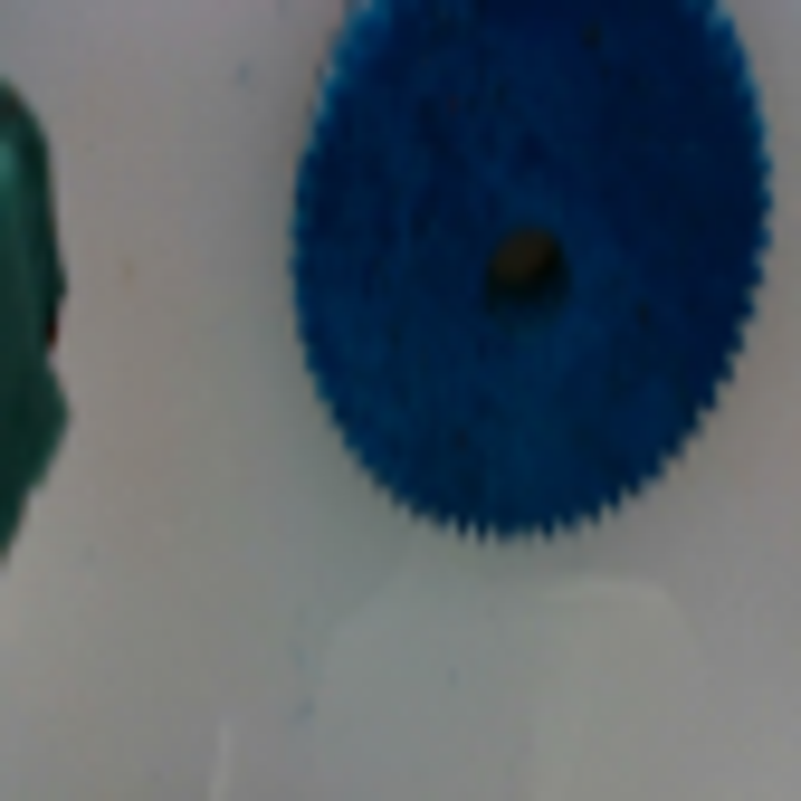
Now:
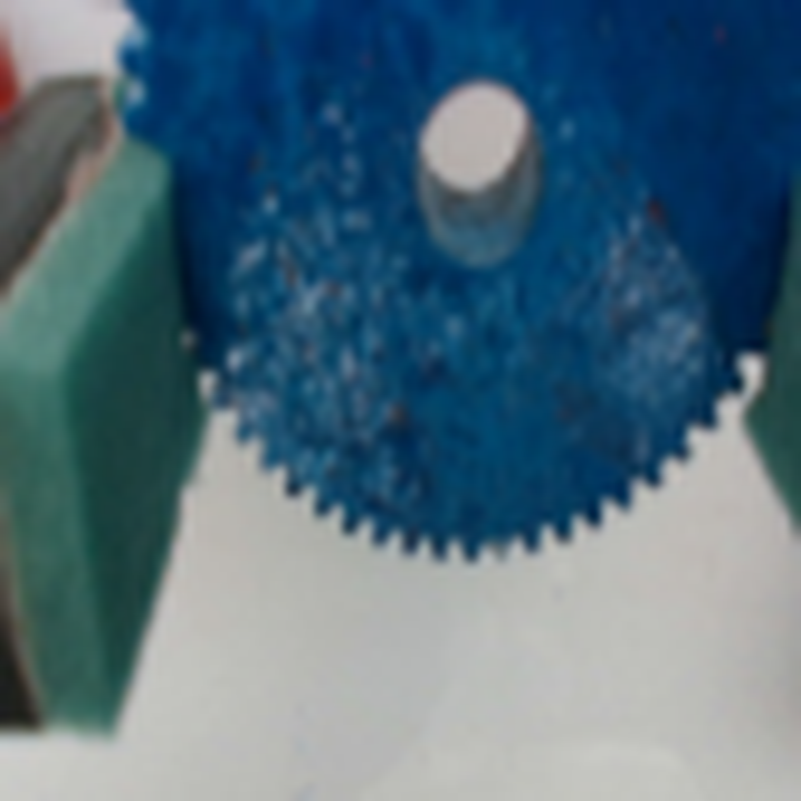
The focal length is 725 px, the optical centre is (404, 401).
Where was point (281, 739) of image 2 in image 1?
[79, 711]
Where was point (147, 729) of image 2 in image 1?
out of view
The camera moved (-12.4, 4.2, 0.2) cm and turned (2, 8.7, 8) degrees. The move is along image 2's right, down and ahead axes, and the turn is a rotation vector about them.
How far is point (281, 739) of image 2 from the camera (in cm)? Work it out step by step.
In image 1: (79, 711)
Lens distortion: too large to triangulate
Estimated depth ≈ 27.5 cm
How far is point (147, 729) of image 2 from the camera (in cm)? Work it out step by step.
In image 1: out of view, so can't triangulate
Estimated depth ≈ 27.2 cm
